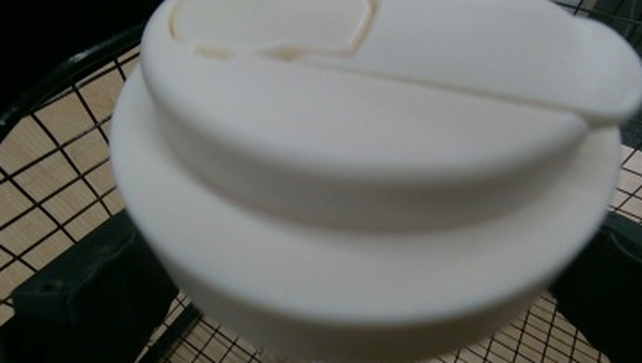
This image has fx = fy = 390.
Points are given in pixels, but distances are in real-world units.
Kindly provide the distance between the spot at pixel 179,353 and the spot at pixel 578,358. 21.5 centimeters
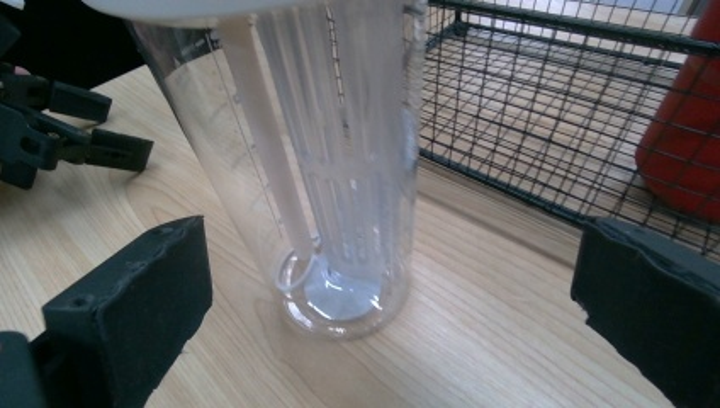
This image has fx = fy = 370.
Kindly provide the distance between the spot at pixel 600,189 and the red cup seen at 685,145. 4.8 centimeters
